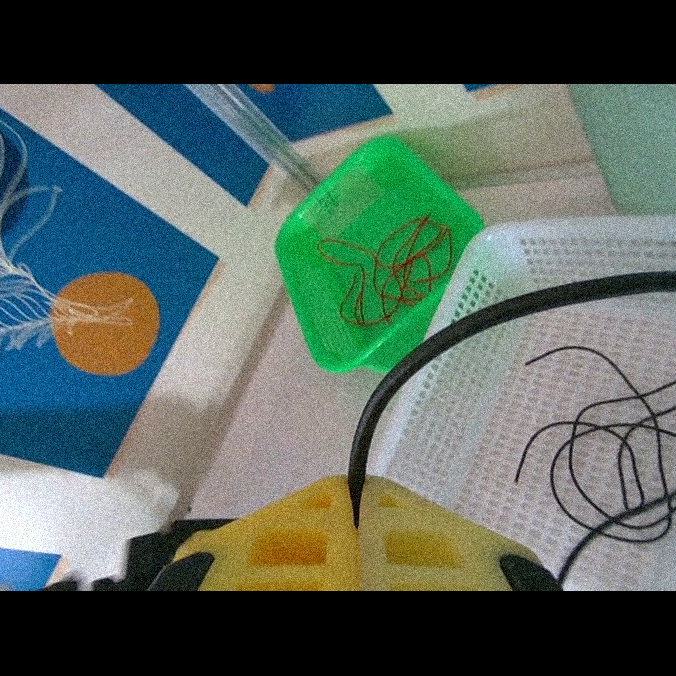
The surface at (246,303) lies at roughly 880 mm from the camera.
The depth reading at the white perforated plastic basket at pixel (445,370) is 478 mm.
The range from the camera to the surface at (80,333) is 693 mm.
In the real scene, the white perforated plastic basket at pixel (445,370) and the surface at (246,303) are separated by 502 mm, point to point.
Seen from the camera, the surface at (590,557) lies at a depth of 385 mm.
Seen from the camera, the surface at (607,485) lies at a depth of 401 mm.
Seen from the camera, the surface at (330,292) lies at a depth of 757 mm.
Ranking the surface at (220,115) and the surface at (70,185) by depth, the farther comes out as the surface at (220,115).
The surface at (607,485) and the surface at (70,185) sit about 755 mm from each other.
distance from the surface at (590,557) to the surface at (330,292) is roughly 507 mm
